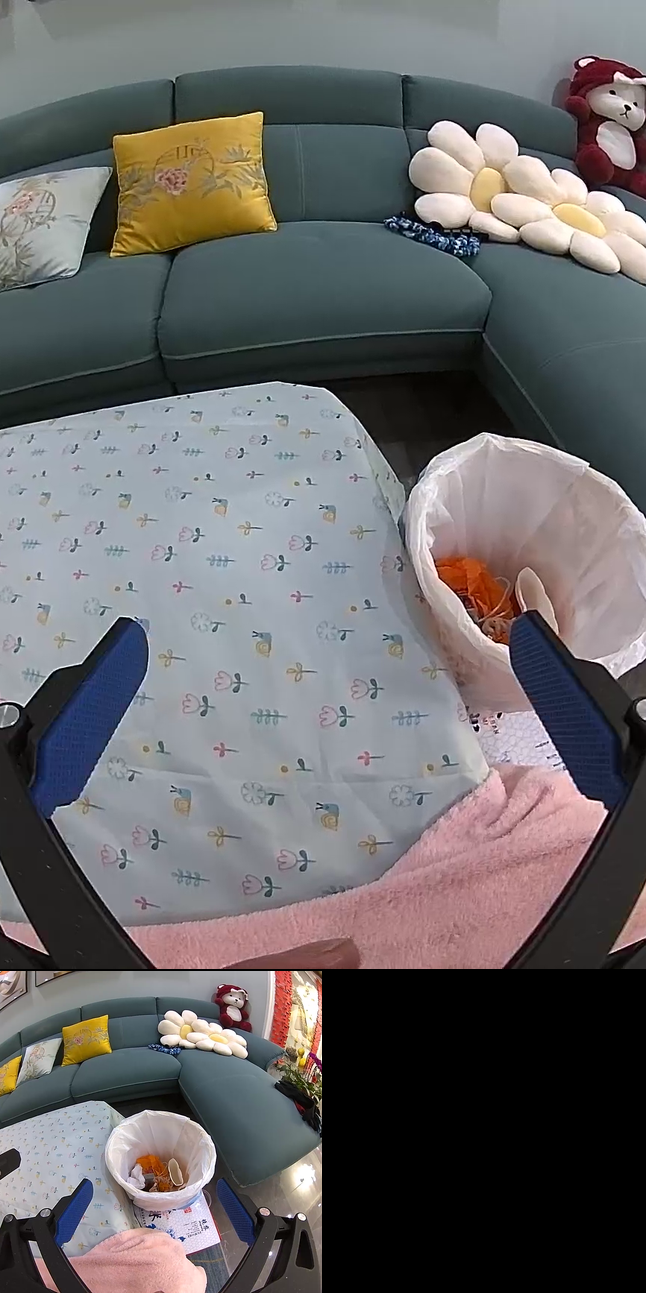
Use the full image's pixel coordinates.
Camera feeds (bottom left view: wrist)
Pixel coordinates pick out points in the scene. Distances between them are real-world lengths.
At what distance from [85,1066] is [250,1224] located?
1.135 metres

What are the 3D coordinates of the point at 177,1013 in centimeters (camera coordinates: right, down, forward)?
(16.3, -109.5, 110.7)

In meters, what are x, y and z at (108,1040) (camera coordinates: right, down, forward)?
(-0.411, -0.735, 1.014)

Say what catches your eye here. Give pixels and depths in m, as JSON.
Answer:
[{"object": "teal corner sofa", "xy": [129, 1070], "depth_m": 0.853}, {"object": "white bag", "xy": [162, 1149], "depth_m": 0.508}]

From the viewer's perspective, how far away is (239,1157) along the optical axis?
469 millimetres

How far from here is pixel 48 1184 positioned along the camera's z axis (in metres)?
0.291

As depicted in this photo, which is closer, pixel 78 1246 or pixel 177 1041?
pixel 78 1246

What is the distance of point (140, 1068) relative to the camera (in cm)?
86.6

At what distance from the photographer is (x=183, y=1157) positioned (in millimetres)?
478

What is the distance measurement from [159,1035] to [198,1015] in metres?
0.504

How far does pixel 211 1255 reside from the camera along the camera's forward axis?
1.363 ft

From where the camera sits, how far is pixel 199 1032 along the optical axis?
1.126 metres

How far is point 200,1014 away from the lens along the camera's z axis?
1198mm

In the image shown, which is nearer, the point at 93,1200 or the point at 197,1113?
the point at 93,1200

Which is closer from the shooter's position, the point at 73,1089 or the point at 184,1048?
the point at 73,1089

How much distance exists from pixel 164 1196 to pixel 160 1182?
0.654 ft

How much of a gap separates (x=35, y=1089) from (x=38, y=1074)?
196 mm

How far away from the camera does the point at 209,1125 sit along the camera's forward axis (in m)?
0.616
